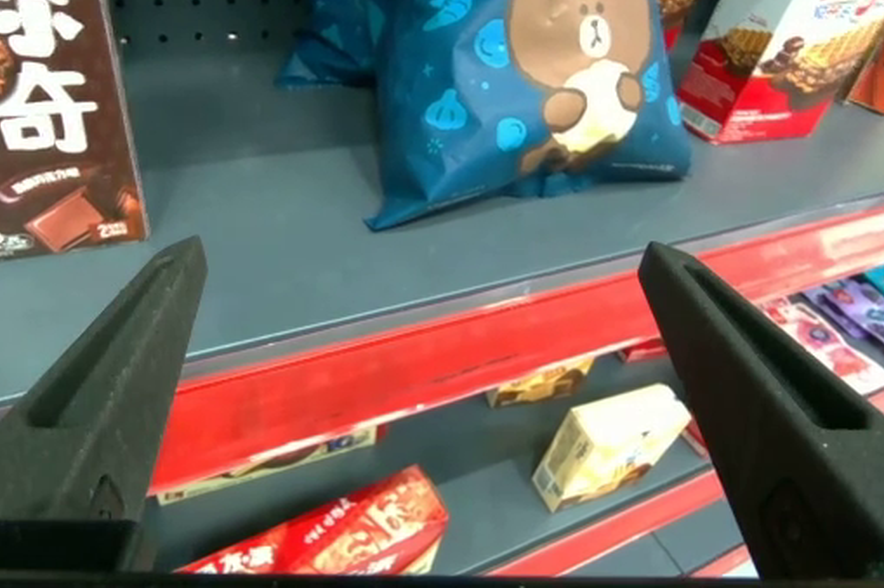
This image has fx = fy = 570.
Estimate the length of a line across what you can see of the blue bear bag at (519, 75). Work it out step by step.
Actual span: about 14.5 cm
Opposite edges: (379, 100), (664, 50)
Span in the image = sqrt((664 - 379)^2 + (100 - 50)^2) = 289 px
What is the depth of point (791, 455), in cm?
7.6
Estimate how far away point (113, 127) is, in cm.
22.0
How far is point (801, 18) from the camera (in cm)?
33.2
